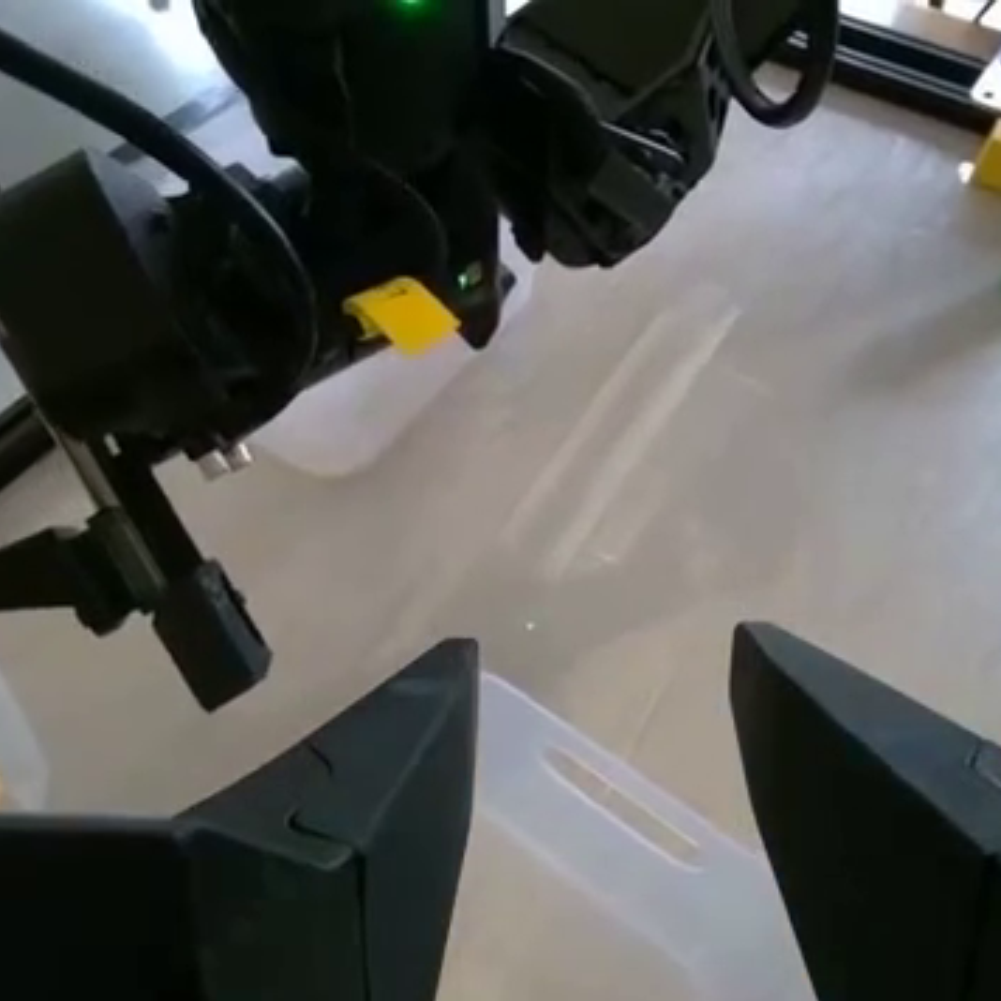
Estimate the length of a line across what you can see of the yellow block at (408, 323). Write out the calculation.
True size ≈ 2.2 cm
Endpoints: (371, 287), (431, 346)
Apparent size = √((431 − 371)² + (346 − 287)²) = 84 px
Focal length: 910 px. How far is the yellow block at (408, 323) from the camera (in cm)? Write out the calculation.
Depth = focal length × true size / apparent size = 910 × 2.2 / 84 = 23.8 cm
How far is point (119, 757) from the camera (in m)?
0.335
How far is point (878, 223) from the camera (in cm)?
55.7
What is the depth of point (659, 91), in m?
0.256
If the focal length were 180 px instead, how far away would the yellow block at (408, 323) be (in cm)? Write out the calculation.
Depth = focal length × true size / apparent size = 180 × 2.2 / 84 = 4.7 cm
